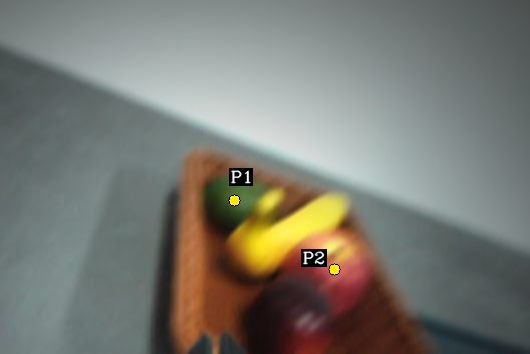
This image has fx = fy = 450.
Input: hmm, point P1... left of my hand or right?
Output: Right.
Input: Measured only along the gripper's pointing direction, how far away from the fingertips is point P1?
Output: 31.2 cm.
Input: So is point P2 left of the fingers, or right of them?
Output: Right.
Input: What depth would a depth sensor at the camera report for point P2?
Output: 35.5 cm.
